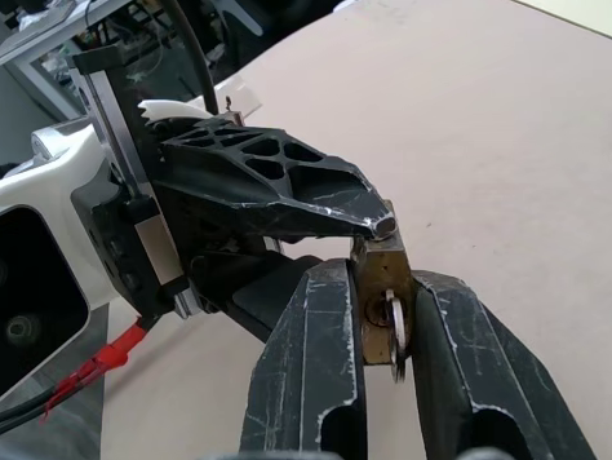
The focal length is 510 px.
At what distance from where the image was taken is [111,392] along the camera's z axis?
11.99 inches

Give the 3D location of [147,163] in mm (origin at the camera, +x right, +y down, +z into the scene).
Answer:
(-44, -18, 146)

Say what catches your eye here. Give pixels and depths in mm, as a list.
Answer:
- brass padlock (380, 286): 93 mm
- key (395, 327): 89 mm

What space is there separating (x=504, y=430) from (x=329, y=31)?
56.1 cm

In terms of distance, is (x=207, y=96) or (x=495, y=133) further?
(x=495, y=133)

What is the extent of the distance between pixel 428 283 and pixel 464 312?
0.013 meters

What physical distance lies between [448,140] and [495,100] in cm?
4.5

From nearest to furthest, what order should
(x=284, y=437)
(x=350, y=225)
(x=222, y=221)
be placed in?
(x=284, y=437), (x=350, y=225), (x=222, y=221)

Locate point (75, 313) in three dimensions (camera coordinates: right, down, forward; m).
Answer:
(-0.068, 0.025, 0.154)

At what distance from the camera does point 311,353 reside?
67 millimetres

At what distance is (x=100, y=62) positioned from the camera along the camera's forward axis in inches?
5.34

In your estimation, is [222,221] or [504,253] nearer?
[222,221]

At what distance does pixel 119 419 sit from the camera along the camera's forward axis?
0.938 feet

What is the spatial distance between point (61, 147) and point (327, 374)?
14.5 cm

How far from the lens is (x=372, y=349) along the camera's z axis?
0.096 metres

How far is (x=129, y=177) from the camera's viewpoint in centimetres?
14.6

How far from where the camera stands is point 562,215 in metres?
0.242

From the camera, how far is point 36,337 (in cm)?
14.5
